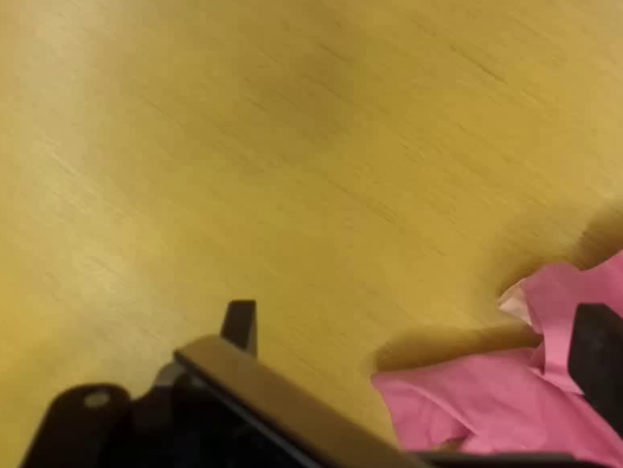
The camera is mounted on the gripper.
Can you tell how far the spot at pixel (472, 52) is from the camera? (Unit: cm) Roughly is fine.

Approximately 38 centimeters.

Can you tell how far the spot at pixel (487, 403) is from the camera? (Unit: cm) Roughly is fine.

Approximately 41 centimeters.

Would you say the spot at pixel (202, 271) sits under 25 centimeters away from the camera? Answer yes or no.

No.

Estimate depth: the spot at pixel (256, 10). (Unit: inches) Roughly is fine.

Approximately 16 inches.

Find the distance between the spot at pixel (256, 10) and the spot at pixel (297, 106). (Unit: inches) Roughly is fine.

Approximately 3 inches.

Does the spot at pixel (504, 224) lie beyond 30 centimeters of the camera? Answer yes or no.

Yes.

